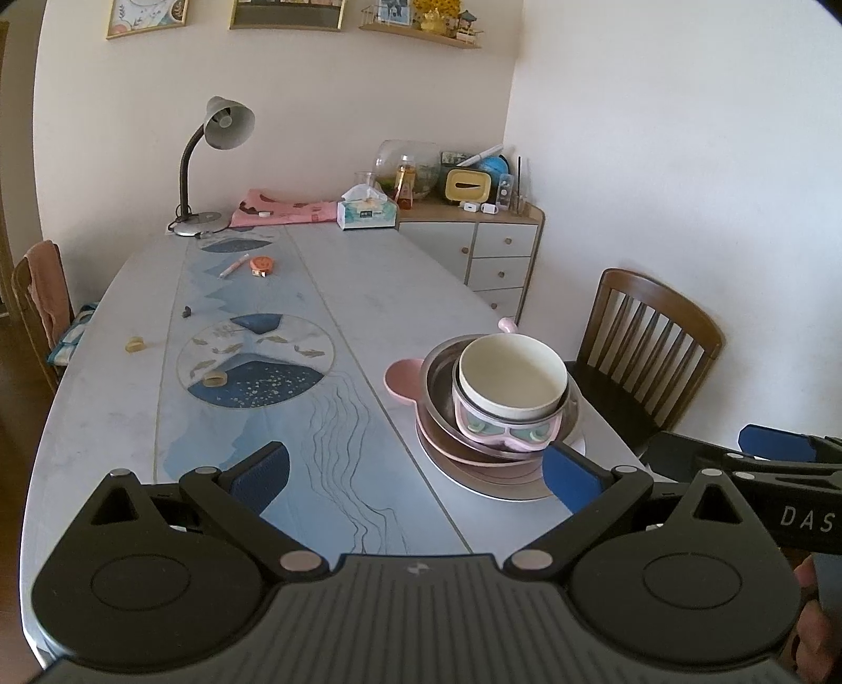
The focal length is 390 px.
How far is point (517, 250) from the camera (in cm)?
142.8
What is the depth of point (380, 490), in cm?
38.8
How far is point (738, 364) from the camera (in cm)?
79.7
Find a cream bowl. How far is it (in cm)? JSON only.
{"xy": [513, 376], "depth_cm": 38.6}
